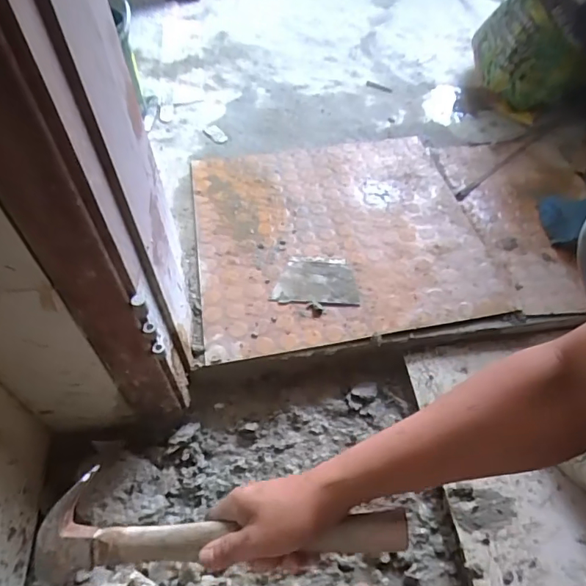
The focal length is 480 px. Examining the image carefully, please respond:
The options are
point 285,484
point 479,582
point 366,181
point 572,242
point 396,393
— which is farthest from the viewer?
point 366,181

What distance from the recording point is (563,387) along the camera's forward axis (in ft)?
1.171

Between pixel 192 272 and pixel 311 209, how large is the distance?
0.251 m

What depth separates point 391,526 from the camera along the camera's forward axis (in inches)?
16.18

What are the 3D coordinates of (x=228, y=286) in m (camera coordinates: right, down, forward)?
(-0.104, -0.012, 0.781)

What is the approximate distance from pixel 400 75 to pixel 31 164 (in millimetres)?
1115

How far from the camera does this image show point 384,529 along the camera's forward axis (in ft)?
1.344

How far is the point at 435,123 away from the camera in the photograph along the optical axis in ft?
3.587

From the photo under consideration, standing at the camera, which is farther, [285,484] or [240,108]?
[240,108]

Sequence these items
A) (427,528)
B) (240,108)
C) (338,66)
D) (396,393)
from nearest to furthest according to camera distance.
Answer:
(427,528) → (396,393) → (240,108) → (338,66)

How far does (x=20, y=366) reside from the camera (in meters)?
0.544

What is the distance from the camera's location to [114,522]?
60.4cm

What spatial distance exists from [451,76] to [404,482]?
116.5cm

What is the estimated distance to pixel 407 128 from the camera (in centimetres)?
106.8

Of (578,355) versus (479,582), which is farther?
(479,582)

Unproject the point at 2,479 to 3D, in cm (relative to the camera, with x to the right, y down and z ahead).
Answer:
(-32.7, 21.1, 56.0)

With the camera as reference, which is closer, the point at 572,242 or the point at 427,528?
the point at 427,528

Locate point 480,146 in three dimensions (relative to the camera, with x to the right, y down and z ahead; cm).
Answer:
(40.4, -31.6, 99.9)

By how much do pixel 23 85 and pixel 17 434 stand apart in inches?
17.58

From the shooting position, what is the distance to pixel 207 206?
2.943ft

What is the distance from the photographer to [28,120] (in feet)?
1.061

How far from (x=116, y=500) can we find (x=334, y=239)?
513 mm

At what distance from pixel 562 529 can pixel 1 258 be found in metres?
0.671
